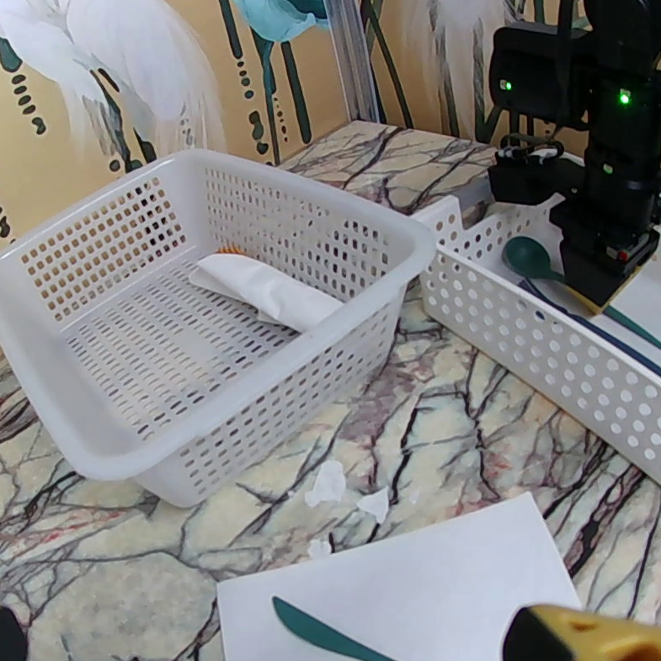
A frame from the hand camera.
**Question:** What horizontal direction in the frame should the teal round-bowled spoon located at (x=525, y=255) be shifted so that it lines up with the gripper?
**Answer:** left

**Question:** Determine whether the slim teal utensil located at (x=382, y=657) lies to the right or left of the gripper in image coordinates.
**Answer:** right

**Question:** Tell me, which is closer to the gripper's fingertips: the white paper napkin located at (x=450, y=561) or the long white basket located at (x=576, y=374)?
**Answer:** the white paper napkin

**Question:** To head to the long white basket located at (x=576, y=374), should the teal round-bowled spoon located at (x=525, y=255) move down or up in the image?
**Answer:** down

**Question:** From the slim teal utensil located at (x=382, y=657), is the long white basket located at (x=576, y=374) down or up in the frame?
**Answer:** up

